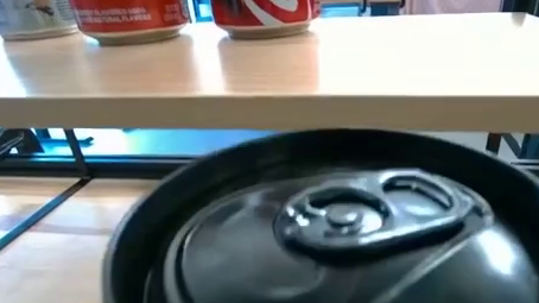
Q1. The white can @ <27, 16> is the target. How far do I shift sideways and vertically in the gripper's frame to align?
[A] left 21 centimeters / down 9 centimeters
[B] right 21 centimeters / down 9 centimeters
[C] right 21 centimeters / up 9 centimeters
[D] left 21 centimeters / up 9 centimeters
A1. [D] left 21 centimeters / up 9 centimeters

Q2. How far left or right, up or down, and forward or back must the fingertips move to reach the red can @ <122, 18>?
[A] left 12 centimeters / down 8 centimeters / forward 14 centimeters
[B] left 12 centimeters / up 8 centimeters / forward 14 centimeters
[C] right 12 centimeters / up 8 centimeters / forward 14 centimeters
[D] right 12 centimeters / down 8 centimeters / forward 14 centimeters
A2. [B] left 12 centimeters / up 8 centimeters / forward 14 centimeters

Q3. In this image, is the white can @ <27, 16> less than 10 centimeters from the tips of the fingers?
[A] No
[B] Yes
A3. [A] No

